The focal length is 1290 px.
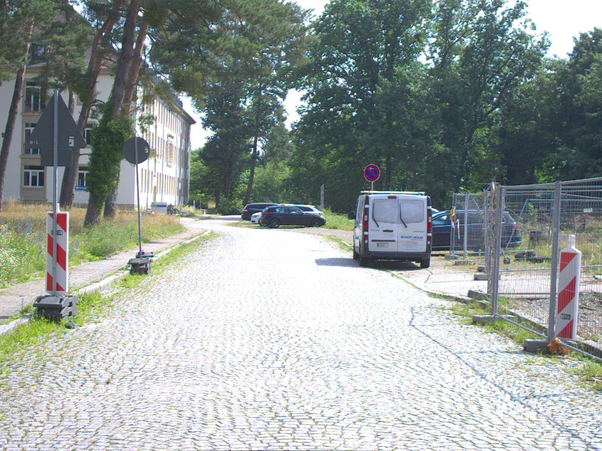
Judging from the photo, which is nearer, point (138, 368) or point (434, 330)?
point (138, 368)

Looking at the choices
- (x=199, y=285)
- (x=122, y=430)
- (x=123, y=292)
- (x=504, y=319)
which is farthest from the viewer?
(x=199, y=285)

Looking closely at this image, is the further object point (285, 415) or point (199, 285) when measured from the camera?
point (199, 285)

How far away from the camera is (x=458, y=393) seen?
35.2ft

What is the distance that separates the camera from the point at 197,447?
26.4 feet

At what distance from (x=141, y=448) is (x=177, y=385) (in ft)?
10.2

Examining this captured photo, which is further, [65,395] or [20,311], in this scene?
[20,311]

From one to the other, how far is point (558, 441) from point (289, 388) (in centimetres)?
287

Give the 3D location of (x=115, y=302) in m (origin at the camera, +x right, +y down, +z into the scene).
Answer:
(-2.89, 1.19, 20.02)

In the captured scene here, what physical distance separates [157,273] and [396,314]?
943cm

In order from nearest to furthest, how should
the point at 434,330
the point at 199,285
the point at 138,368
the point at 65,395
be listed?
the point at 65,395, the point at 138,368, the point at 434,330, the point at 199,285

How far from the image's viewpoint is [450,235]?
41439mm

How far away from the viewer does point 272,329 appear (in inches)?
622

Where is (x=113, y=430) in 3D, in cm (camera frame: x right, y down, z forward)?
(-123, 134, 844)

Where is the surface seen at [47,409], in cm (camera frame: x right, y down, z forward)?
(-186, 135, 943)

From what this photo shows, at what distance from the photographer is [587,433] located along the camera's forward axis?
29.6ft

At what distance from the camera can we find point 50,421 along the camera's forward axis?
8856mm

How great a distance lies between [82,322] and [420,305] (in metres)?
6.56

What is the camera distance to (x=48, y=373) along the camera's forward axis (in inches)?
457

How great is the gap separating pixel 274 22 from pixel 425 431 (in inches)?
1550

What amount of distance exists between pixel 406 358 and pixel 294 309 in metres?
6.13

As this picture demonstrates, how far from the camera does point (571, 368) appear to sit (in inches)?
533

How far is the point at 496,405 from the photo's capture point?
10.2 m
